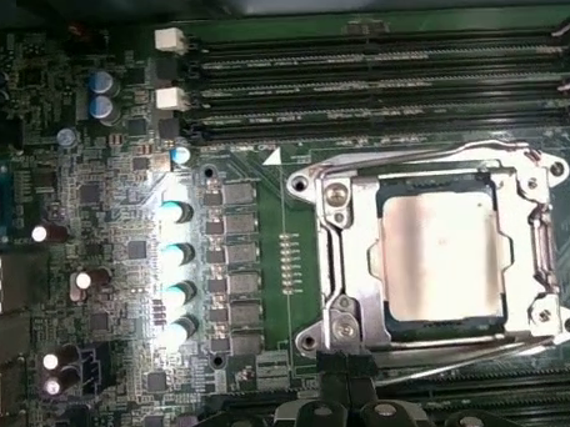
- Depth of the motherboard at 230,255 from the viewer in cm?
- ~17.4 cm
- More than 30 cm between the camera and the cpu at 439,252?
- no
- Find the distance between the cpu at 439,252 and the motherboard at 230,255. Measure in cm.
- ~7.2 cm
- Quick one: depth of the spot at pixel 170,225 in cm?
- ~18.1 cm
